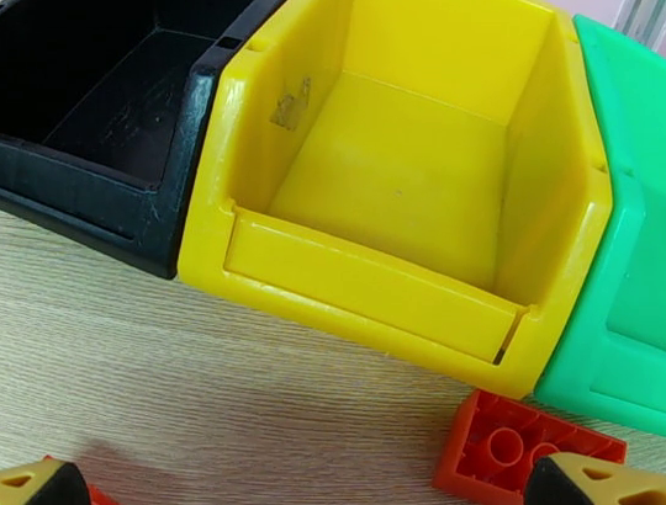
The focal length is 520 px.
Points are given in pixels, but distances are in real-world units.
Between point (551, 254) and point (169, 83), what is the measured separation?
0.207 meters

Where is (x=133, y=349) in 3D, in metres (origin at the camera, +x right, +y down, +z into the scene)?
(-0.070, 0.035, 0.174)

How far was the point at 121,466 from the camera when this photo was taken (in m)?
0.148

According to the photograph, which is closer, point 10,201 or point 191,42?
point 10,201

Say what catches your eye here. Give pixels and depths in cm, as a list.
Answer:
- containers (358, 283): 15.5 cm

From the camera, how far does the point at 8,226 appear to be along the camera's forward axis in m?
0.194

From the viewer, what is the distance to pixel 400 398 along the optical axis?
0.585 feet

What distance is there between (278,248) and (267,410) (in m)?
0.056

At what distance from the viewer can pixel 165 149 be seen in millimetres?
228

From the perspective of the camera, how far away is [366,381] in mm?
180

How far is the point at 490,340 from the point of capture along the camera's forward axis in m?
0.151

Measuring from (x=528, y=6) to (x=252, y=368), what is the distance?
0.685 ft

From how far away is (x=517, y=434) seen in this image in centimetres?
14.9

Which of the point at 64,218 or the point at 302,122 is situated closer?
the point at 64,218

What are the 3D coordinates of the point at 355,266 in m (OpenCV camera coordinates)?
(0.007, 0.004, 0.154)

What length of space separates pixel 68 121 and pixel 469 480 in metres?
0.238

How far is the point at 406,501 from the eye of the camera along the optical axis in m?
0.156
